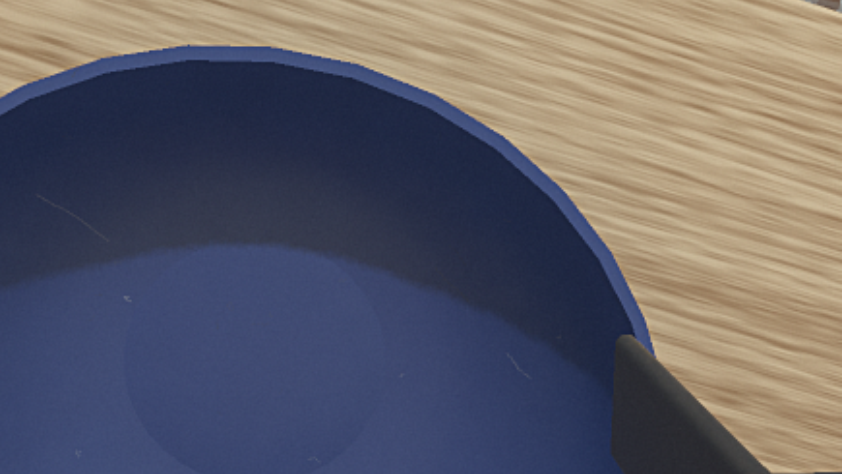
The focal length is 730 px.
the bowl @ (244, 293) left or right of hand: left
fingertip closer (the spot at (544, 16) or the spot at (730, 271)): the spot at (544, 16)
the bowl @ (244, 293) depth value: 0.217 m
